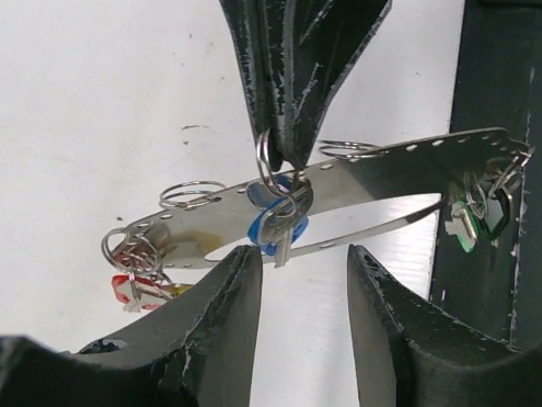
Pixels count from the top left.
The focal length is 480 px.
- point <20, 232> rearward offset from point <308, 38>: 31.8 cm.
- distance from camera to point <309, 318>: 37.8 cm.
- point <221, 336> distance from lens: 8.7 cm.
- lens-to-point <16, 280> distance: 45.5 cm.
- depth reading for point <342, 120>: 41.6 cm.
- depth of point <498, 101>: 38.5 cm.
